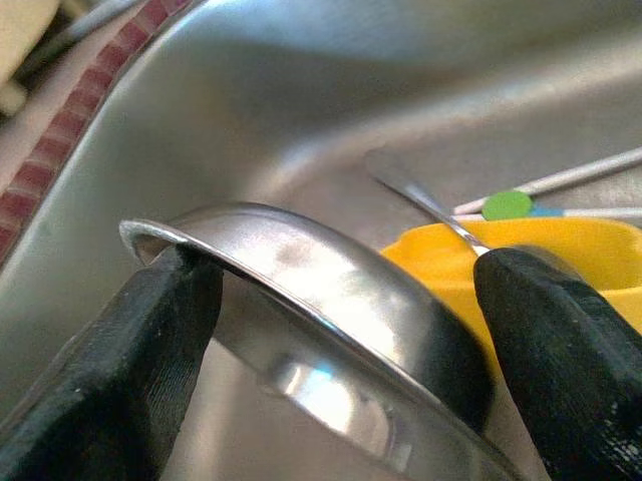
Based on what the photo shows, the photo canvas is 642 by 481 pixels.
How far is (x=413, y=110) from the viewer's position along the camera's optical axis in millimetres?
267

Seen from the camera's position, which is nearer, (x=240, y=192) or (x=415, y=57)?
(x=415, y=57)

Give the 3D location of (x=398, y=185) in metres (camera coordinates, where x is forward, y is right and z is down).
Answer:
(0.265, 0.054, -0.031)

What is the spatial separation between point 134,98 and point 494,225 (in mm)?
235

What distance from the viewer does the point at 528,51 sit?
225mm

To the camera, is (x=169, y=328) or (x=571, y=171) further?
(x=571, y=171)

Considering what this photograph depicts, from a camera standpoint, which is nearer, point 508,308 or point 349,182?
point 508,308

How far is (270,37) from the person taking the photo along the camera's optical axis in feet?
0.795

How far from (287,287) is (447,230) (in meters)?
0.170

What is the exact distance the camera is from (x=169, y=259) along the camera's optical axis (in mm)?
81

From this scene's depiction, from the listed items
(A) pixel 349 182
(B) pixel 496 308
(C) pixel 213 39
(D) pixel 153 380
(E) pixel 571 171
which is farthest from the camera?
(A) pixel 349 182

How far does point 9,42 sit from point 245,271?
0.301 metres

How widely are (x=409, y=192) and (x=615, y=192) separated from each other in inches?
4.28

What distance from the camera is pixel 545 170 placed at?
22.5 centimetres

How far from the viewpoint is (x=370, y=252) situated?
0.096 metres

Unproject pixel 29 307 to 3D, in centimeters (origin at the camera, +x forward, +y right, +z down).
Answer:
(19.9, -14.5, 3.7)

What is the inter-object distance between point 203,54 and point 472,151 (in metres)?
0.183

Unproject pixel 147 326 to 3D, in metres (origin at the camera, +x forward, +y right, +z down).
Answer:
(0.063, -0.027, 0.015)

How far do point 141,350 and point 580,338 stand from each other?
69mm

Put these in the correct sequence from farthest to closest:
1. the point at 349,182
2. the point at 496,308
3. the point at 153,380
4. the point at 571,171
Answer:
the point at 349,182, the point at 571,171, the point at 496,308, the point at 153,380

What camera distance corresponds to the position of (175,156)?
0.915 ft

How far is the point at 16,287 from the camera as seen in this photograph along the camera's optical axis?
0.197 meters

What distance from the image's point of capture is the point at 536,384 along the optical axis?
0.072 metres
